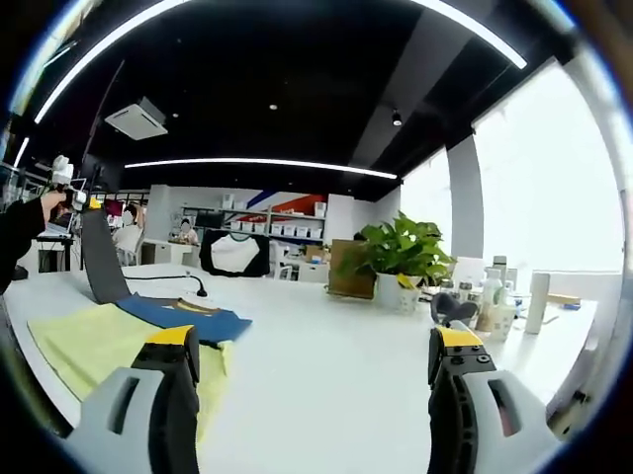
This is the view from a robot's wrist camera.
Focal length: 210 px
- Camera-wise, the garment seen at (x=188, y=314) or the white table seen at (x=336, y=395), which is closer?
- The white table
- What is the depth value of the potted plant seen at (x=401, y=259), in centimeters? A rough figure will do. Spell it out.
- Sixty-six centimetres
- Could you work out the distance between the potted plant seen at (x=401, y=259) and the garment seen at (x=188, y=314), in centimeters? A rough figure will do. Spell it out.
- Sixty-five centimetres
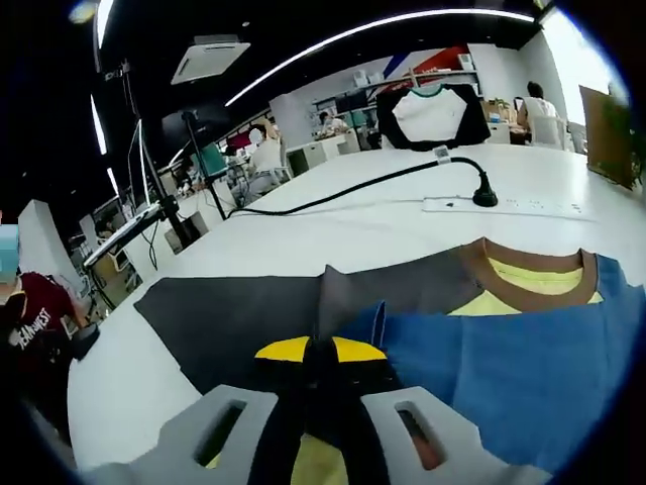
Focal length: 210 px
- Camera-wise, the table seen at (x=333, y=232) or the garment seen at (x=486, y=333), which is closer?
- The garment
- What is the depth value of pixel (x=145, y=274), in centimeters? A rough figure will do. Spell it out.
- One hundred thirty-four centimetres
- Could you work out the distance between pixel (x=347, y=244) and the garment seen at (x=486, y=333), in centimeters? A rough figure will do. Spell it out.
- Seventeen centimetres
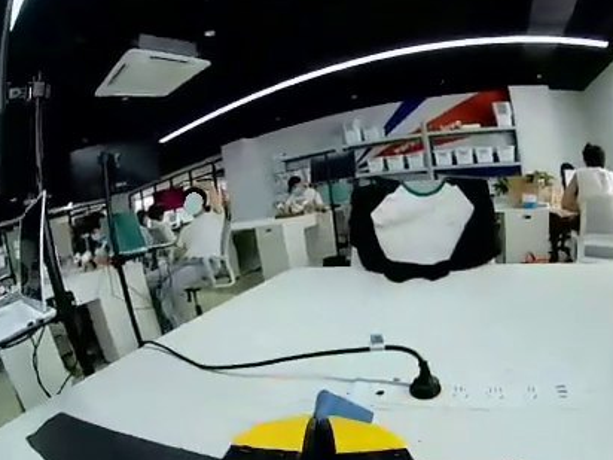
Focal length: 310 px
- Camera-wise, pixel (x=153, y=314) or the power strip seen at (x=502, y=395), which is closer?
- The power strip seen at (x=502, y=395)
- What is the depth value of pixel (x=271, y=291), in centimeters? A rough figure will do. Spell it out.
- Eighty-three centimetres
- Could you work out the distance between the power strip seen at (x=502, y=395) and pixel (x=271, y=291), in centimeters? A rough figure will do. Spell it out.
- Sixty-five centimetres
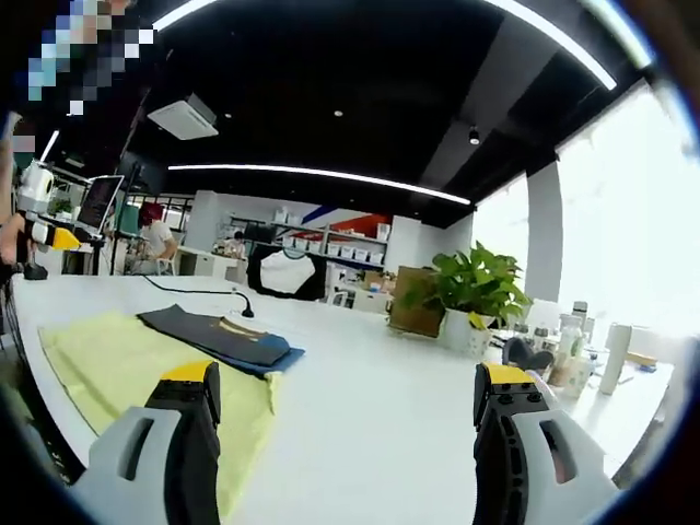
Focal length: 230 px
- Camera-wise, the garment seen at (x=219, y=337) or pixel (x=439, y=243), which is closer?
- The garment seen at (x=219, y=337)
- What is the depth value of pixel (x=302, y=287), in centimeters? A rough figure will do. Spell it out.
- One hundred twenty-five centimetres
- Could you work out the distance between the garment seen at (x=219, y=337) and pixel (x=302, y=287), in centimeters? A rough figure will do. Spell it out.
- Eighty-six centimetres
